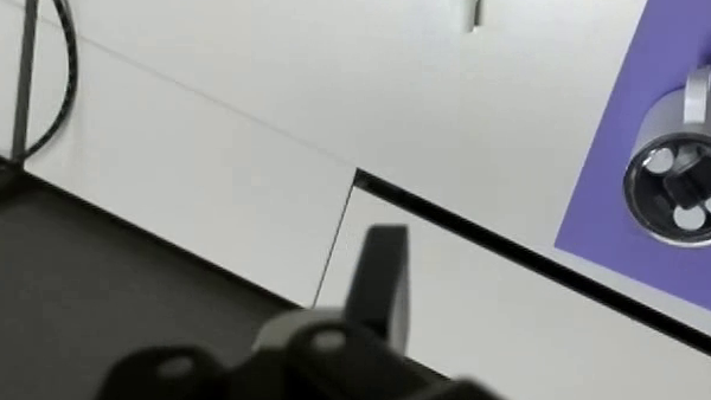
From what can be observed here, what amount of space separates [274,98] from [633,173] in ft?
1.130

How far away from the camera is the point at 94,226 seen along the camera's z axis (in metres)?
0.949

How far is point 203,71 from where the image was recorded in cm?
80.5

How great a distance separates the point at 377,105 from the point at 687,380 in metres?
0.362

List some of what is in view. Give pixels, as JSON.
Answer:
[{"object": "clear lid", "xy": [690, 192]}]

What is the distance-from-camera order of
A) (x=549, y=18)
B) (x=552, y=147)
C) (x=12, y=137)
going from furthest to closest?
(x=12, y=137) > (x=552, y=147) > (x=549, y=18)

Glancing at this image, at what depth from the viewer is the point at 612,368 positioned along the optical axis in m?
0.764

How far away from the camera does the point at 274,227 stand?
85.3cm

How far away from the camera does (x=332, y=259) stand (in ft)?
2.775

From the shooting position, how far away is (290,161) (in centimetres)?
80.8

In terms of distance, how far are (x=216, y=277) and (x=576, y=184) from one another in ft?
1.332

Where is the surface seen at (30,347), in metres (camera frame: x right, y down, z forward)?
(-0.283, 0.129, 0.828)

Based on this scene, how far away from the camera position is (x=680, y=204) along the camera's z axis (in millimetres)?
566

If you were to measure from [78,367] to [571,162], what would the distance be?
1.546ft

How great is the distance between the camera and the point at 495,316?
78.9cm

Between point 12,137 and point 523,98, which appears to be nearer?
point 523,98

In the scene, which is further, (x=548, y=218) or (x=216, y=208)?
(x=216, y=208)

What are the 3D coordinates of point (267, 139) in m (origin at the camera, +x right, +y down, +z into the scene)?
(-0.078, -0.056, 0.808)
